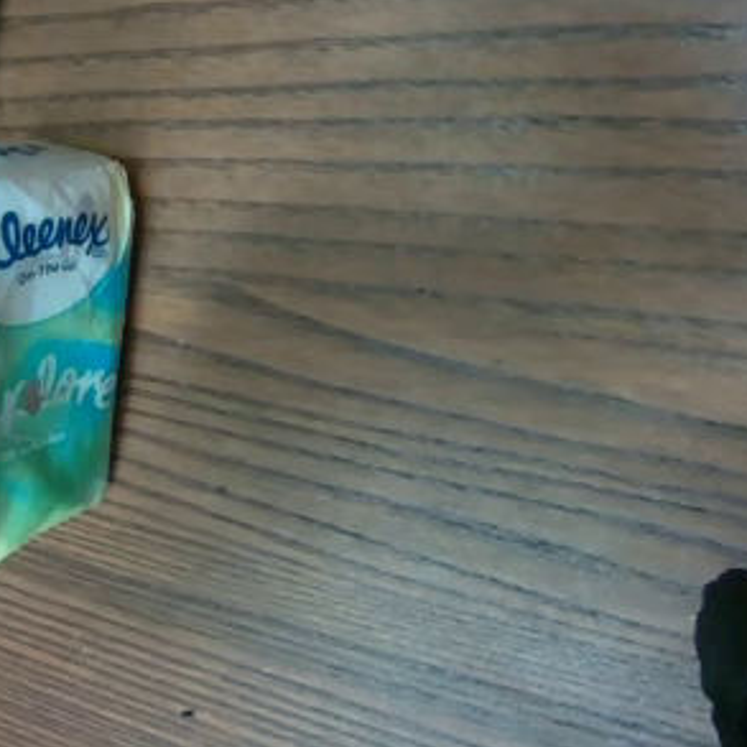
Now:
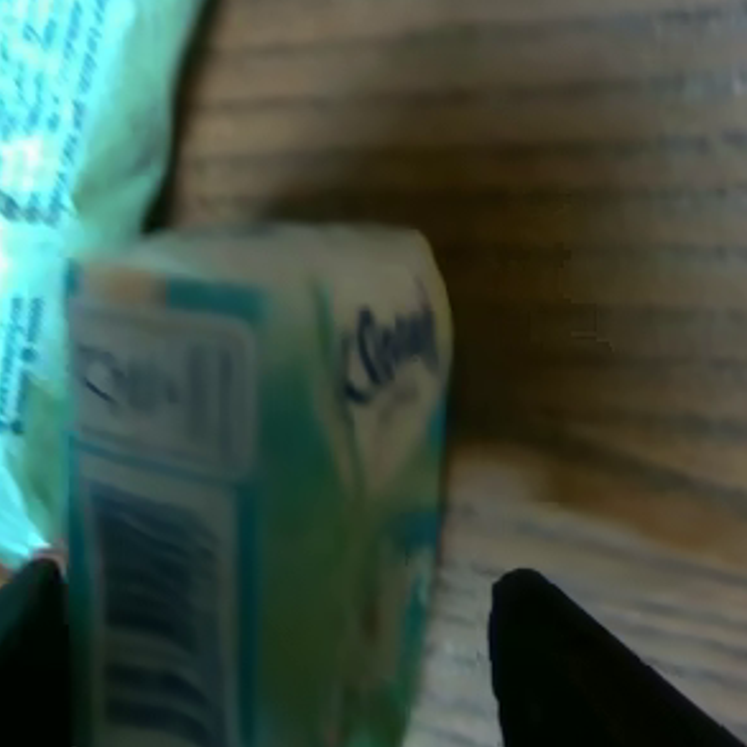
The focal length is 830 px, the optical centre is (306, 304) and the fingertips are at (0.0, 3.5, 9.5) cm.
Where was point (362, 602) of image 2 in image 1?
[19, 387]
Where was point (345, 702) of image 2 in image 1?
out of view
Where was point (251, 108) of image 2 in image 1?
[29, 62]
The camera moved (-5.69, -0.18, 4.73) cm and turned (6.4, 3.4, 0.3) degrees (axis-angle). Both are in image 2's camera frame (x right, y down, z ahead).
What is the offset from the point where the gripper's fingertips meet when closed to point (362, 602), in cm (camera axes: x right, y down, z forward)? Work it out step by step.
In image 1: (19, 387)
Lens distortion: small
Corrected for the turn = (19, 387) rotated by (-6.4, -3.4, -0.3) degrees = (-42, 487)
Disparity in x = -42 - 362 = -404 px
Pixels from centre = -42 - 306 = -348 px
Depth = (focal length × move right - pixels from centre × move ahead) / disparity = (830 × (-5.69) - (-348) × 4.73) / (-404) = (-4722.7 - (-1646.04)) / (-404) = -3076.66 / (-404) = 7.6 cm
Right of the camera = (x - centre x) × depth / focal length = (362 - 306) × 7.6 / 830 = 0.5 cm
Down from the camera = (y - centre y) × depth / focal length = (602 - 304) × 7.6 / 830 = 2.7 cm
From the fingertips = (right, down, depth) - fingertips = (0.5, 2.7, 7.6) - (0.0, 3.5, 9.5) = (0.5, -0.8, -1.9) cm
Would the fingertips close on that exact spot? maybe
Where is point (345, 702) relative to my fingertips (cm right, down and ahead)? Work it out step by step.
In image 1: out of view, so can't triangulate
Estimated depth ≈ 7.9 cm
Right of the camera = (x - centre x) × depth / focal length = (345 - 306) × 7.9 / 830 = 0.4 cm
Down from the camera = (y - centre y) × depth / focal length = (702 - 304) × 7.9 / 830 = 3.8 cm
From the fingertips = (right, down, depth) - fingertips = (0.4, 3.8, 7.9) - (0.0, 3.5, 9.5) = (0.4, 0.3, -1.6) cm
Would the fingertips close on that exact spot? yes
